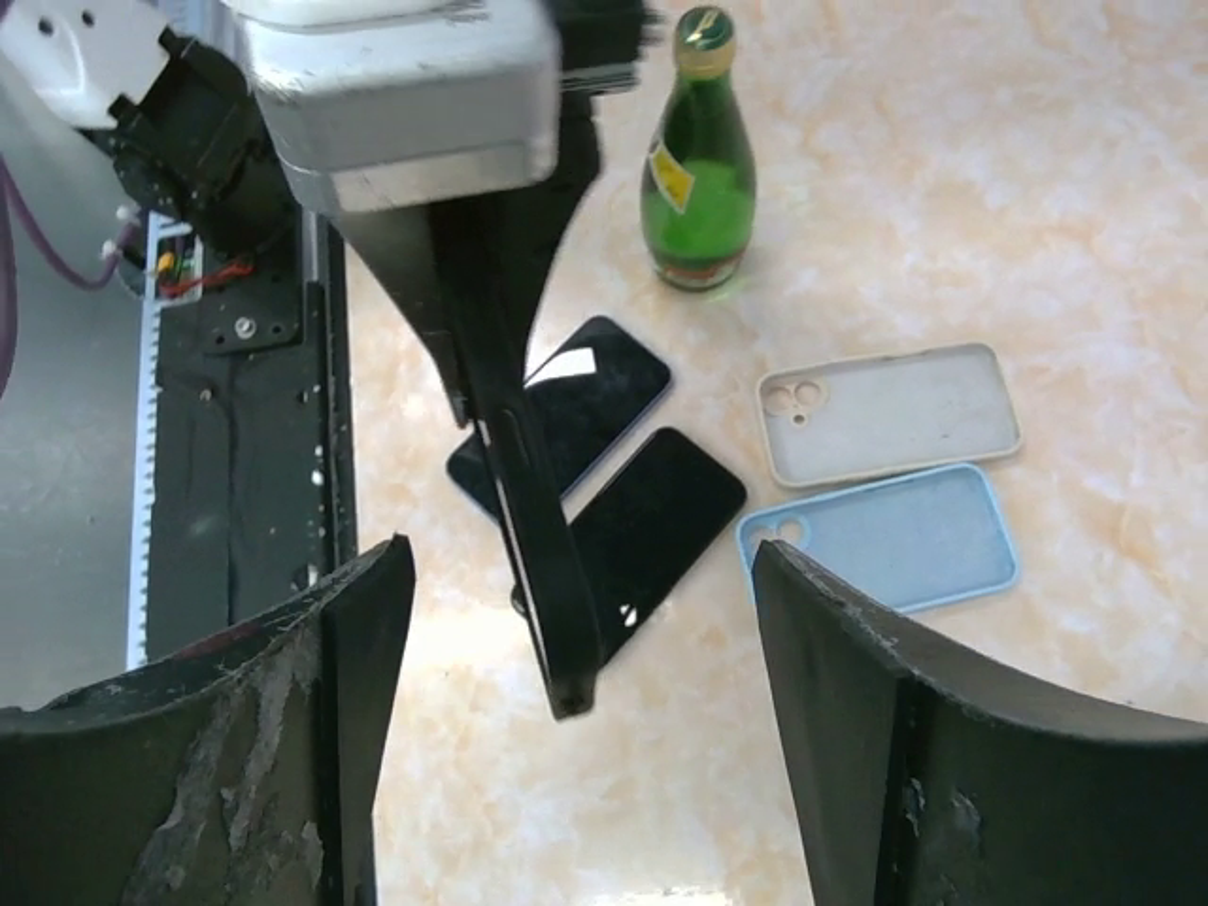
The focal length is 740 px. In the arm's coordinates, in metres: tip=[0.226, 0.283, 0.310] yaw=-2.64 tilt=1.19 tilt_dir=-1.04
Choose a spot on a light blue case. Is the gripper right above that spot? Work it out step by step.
Light blue case: pixel (920, 538)
Spot straight below the gripper: (588, 567)
Error right in the picture: about 0.173 m
Error up in the picture: about 0.061 m
Picture right, in the arm's axes = (cos(yaw), sin(yaw)) = (cos(-2.64), sin(-2.64)) = (-0.877, -0.481)
Picture up, in the arm's axes = (-sin(yaw), cos(yaw)) = (0.481, -0.877)
Move = error right * picture right + error up * picture up = 0.173 * (-0.877, -0.481) + 0.061 * (0.481, -0.877) = (-0.122, -0.137) m
Target = tip + move = (0.226, 0.283) + (-0.122, -0.137) = (0.104, 0.146) m
Length of the move = sqrt((-0.122)^2 + (-0.137)^2) = 0.183 m
Lined up (within 0.02 m)? 0.183 >= 0.02, so no
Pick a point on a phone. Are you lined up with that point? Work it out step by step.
Phone: pixel (672, 499)
Spot straight below the gripper: (588, 567)
Error right in the picture: about 0.030 m
Error up in the picture: about 0.087 m
Picture right, in the arm's axes = (cos(yaw), sin(yaw)) = (cos(-2.64), sin(-2.64)) = (-0.877, -0.481)
Picture up, in the arm's axes = (-sin(yaw), cos(yaw)) = (0.481, -0.877)
Move = error right * picture right + error up * picture up = 0.030 * (-0.877, -0.481) + 0.087 * (0.481, -0.877) = (0.016, -0.091) m
Target = tip + move = (0.226, 0.283) + (0.016, -0.091) = (0.242, 0.192) m
Length of the move = sqrt(0.016^2 + (-0.091)^2) = 0.092 m
Lined up (within 0.02 m)? 0.092 >= 0.02, so no
